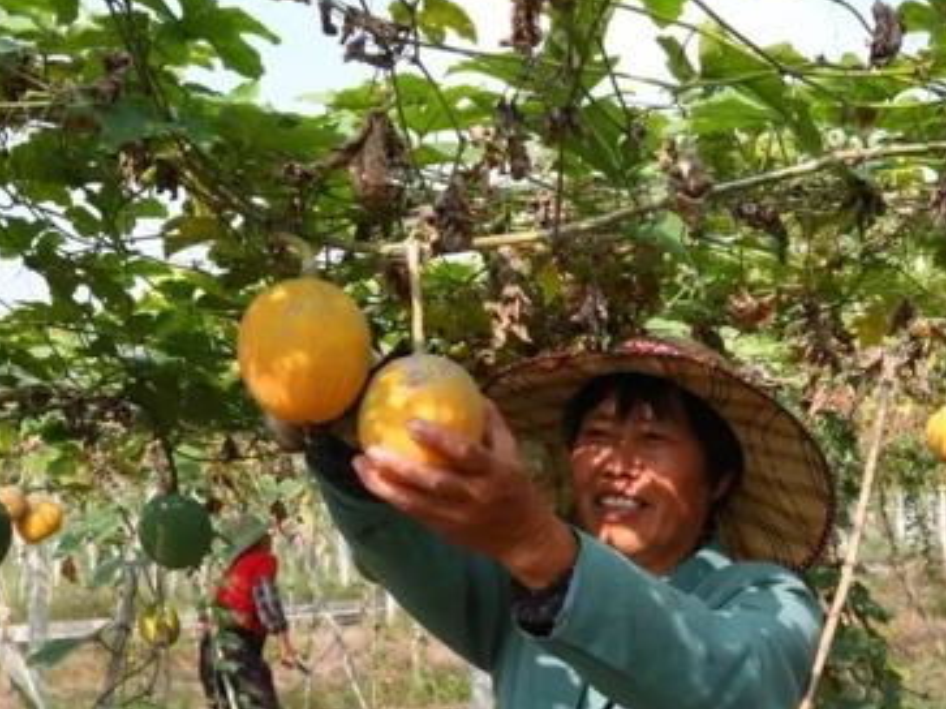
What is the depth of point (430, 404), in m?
1.00
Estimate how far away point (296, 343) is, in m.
1.07
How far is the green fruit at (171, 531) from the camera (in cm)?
192.6
